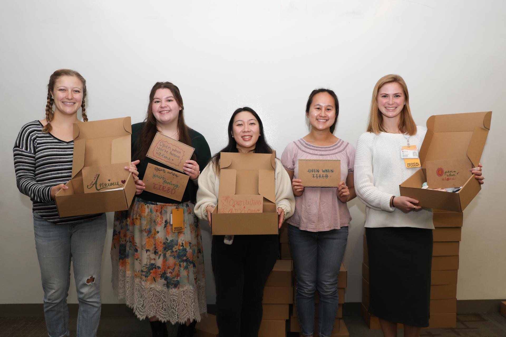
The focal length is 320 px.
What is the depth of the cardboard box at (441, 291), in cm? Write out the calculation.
Edge pixels: (430, 292), (456, 291)
True span ≈ 20.1 cm
Span in pixels = √((456 − 430)² + (292 − 291)²) = 26 px
Depth = focal length × true span / span in pixels = 320 × 20.1 / 26 = 247.4 cm
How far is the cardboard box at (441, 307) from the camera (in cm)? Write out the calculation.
Edge pixels: (430, 307), (456, 305)
True span ≈ 20.4 cm
Span in pixels = √((456 − 430)² + (307 − 305)²) = 26 px
Depth = focal length × true span / span in pixels = 320 × 20.4 / 26 = 251.1 cm
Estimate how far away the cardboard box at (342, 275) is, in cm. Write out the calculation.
Edge pixels: (342, 262), (342, 288)
True span ≈ 17.2 cm
Span in pixels = 288 − 262 = 26 px
Depth = focal length × true span / span in pixels = 320 × 17.2 / 26 = 211.7 cm
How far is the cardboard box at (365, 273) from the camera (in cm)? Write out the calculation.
Edge pixels: (362, 263), (368, 282)
True span ≈ 16.3 cm
Span in pixels = √((368 − 362)² + (282 − 263)²) = 20 px
Depth = focal length × true span / span in pixels = 320 × 16.3 / 20 = 260.8 cm
